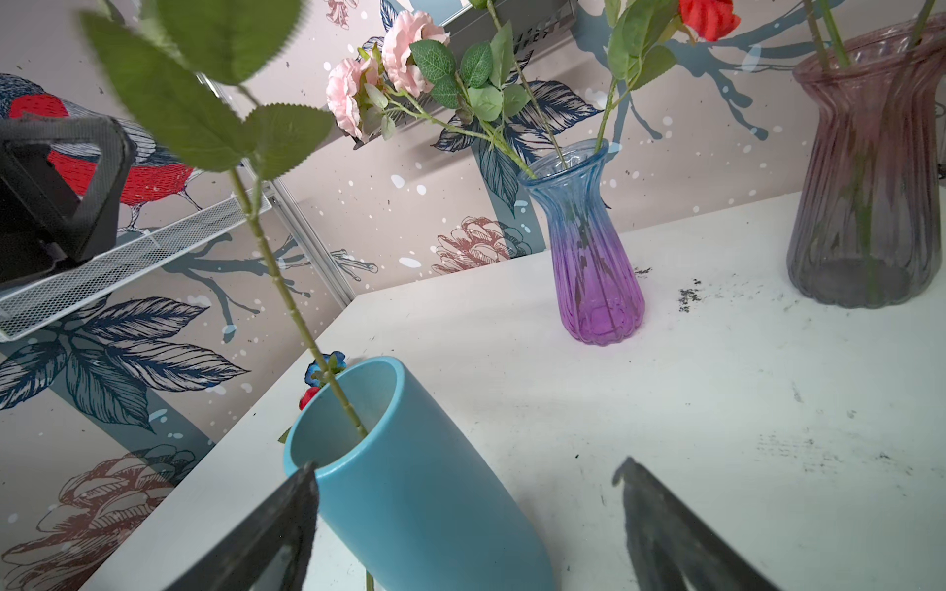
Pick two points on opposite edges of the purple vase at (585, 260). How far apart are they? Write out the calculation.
Physical size ≈ 21.2 cm
Edge pixels: (565, 169), (605, 344)
Size in the image = sqrt((605 - 565)^2 + (344 - 169)^2) = 180 px
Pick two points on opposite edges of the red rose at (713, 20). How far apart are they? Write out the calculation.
Physical size ≈ 4.6 cm
Edge pixels: (683, 20), (740, 20)
Size in the image = 740 - 683 = 57 px
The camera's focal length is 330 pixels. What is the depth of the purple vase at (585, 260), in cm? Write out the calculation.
Distance from the camera = focal length * physical size / size in the image = 330 * 21.2 / 180 = 38.9 cm
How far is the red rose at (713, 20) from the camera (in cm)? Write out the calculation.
Distance from the camera = focal length * physical size / size in the image = 330 * 4.6 / 57 = 26.6 cm
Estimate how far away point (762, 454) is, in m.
0.267
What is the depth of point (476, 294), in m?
0.691
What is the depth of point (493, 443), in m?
0.383
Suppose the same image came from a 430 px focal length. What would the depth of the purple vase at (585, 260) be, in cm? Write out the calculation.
Distance from the camera = focal length * physical size / size in the image = 430 * 21.2 / 180 = 50.6 cm
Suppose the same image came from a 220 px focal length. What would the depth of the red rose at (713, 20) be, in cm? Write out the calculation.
Distance from the camera = focal length * physical size / size in the image = 220 * 4.6 / 57 = 17.8 cm
